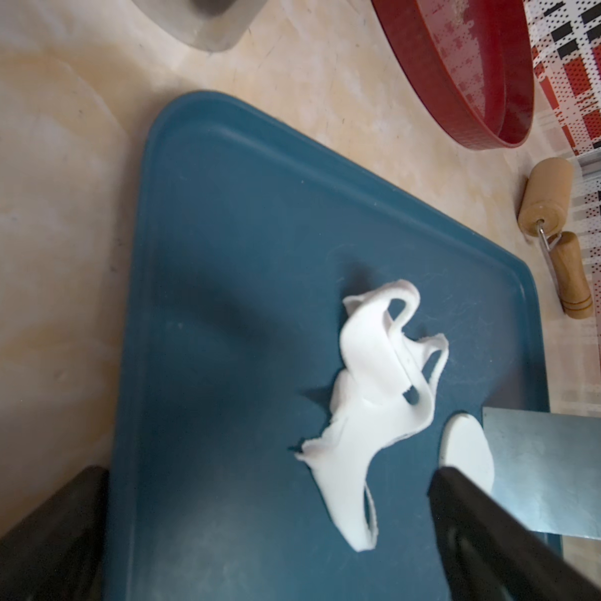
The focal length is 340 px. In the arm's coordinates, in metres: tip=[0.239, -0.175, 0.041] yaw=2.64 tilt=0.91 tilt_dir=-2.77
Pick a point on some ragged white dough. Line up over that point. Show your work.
Ragged white dough: pixel (373, 416)
Going straight down, the gripper lands at: (220, 466)
Offset right in the image: about 0.078 m
Offset up in the image: about 0.009 m
Image right, in the arm's axes = (cos(yaw), sin(yaw)) = (cos(2.64), sin(2.64)) = (-0.877, 0.481)
Image up, in the arm's axes = (-sin(yaw), cos(yaw)) = (-0.481, -0.877)
Move = offset right * image right + offset up * image up = 0.078 * (-0.877, 0.481) + 0.009 * (-0.481, -0.877) = (-0.073, 0.030) m
Target = tip + move = (0.239, -0.175) + (-0.073, 0.030) = (0.166, -0.145) m
Distance to move = sqrt((-0.073)^2 + 0.030^2) = 0.079 m
Lined up to begin with (within 0.02 m)? 0.079 >= 0.02, so no
